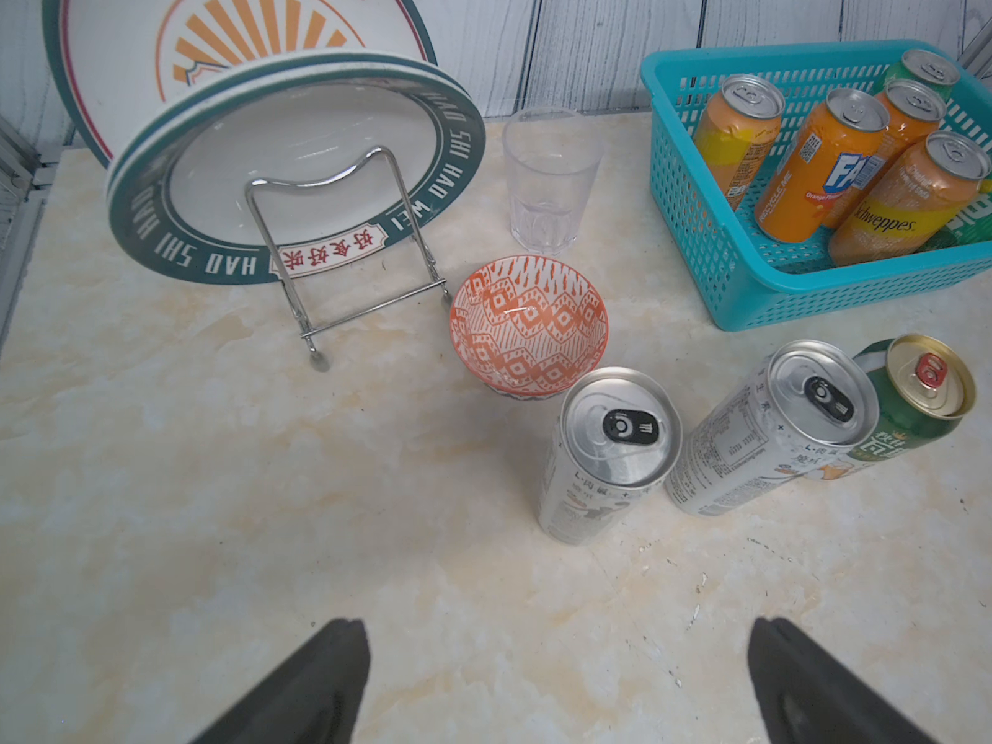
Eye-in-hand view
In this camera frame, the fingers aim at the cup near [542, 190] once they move up.
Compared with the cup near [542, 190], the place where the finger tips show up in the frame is lower.
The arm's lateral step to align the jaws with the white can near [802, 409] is 118 mm to the right.
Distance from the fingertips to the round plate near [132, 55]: 318 mm.
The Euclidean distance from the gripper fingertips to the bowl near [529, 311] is 276 mm.
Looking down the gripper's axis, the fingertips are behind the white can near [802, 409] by 107 mm.
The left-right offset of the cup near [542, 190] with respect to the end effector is 3 mm to the left.
